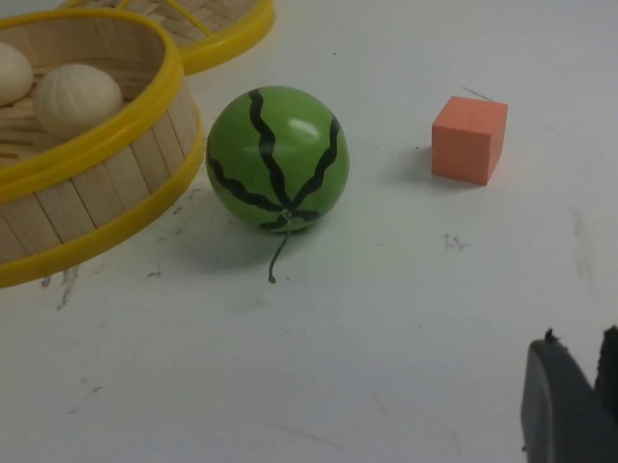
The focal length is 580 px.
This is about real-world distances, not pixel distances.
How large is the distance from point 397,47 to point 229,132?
23.1cm

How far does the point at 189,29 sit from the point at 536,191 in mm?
322

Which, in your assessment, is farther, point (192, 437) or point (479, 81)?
point (479, 81)

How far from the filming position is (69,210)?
0.32 metres

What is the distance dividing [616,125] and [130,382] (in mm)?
305

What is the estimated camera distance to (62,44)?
45.3cm

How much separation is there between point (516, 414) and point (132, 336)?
7.10 inches

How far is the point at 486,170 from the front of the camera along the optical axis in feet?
1.03

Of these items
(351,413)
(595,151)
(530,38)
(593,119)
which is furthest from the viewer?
(530,38)

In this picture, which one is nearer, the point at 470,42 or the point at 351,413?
the point at 351,413

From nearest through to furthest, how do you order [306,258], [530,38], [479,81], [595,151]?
[306,258] → [595,151] → [479,81] → [530,38]

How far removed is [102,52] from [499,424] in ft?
1.27

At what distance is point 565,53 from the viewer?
1.352ft

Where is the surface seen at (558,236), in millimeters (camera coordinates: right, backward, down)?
(125, -285, 2)

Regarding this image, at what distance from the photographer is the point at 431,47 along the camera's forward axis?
1.487 feet

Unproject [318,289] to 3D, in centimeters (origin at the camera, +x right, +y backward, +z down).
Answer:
(0.5, -28.9, 2.9)

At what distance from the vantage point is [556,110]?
0.36 metres

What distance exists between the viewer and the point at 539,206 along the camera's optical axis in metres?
0.30

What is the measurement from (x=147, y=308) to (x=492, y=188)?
7.69 inches

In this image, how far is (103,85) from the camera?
376mm

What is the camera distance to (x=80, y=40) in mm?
451

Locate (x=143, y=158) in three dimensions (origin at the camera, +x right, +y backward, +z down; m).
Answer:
(-0.092, -0.333, -0.041)

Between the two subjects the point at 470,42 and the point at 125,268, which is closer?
the point at 125,268
